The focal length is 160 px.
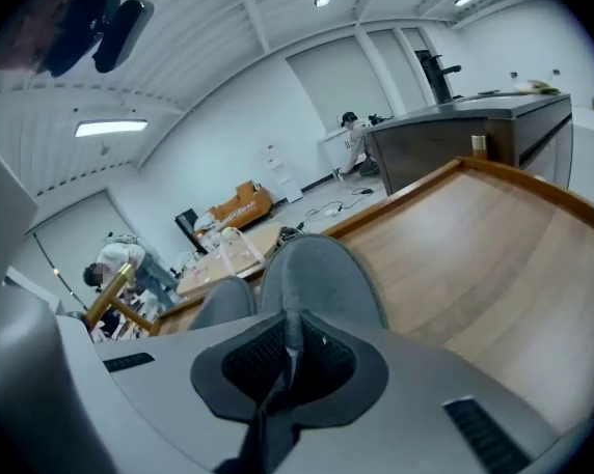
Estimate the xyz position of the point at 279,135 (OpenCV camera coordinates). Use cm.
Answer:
(-30.2, -182.1, 251.8)

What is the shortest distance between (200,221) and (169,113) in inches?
89.10

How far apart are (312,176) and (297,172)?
289mm

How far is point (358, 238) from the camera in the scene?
0.18 m

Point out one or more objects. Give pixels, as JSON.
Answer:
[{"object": "shelf boards", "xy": [474, 242]}]

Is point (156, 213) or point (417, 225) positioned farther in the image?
point (156, 213)

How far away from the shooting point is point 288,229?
1333 millimetres

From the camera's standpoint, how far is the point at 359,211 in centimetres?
149.9

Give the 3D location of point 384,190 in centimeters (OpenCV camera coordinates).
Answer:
(96.1, -51.1, 156.3)

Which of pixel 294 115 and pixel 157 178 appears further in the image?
pixel 157 178

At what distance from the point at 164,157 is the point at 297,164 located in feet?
9.41

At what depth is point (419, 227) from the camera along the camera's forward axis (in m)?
0.15

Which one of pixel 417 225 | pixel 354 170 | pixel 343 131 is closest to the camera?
pixel 417 225

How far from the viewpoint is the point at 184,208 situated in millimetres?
3135

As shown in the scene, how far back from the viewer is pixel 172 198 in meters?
3.00

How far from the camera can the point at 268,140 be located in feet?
8.38

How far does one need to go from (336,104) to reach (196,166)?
2.95 metres

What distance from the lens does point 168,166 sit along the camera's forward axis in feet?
8.70
